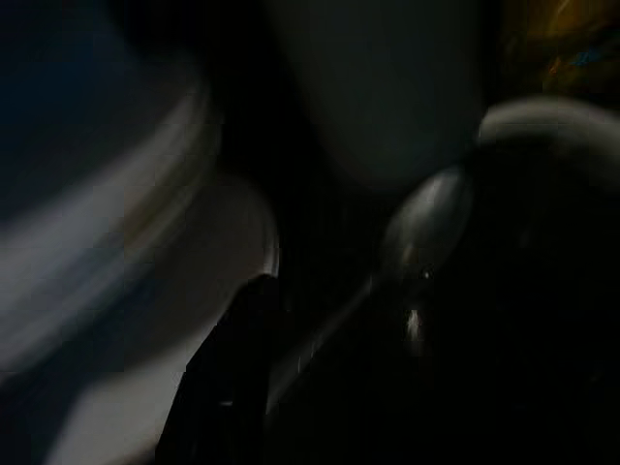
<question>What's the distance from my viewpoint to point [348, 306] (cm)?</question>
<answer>21.4 cm from the camera.</answer>
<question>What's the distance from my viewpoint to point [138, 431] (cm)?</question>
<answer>19.1 cm from the camera.</answer>
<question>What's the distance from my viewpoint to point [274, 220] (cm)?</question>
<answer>28.1 cm from the camera.</answer>
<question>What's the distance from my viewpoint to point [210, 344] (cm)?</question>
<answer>8.0 cm from the camera.</answer>
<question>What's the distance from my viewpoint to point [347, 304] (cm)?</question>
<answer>21.5 cm from the camera.</answer>
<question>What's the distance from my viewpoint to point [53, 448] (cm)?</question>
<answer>19.1 cm from the camera.</answer>
